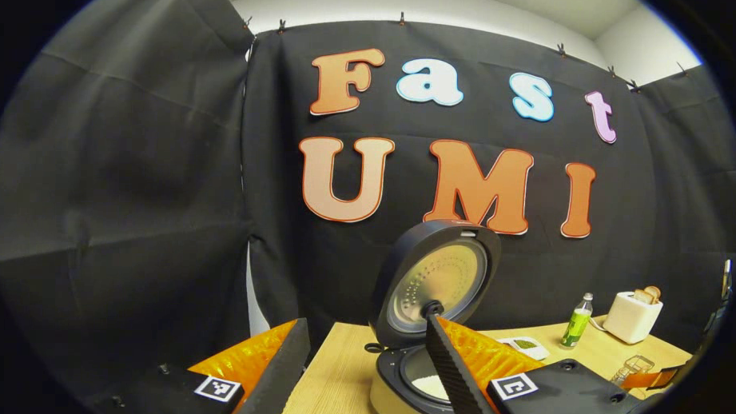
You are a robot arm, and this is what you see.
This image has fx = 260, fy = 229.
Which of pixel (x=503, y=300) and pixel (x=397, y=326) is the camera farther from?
That would be pixel (x=503, y=300).

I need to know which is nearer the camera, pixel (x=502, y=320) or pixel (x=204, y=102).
Pixel (x=204, y=102) is closer.

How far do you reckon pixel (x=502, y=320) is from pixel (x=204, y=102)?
That's roughly 130.9 cm.

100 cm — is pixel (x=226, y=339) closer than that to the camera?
yes

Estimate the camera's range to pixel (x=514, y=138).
I'd say 74.6 cm.

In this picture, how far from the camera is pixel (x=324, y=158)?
Estimated at 84.3 cm.

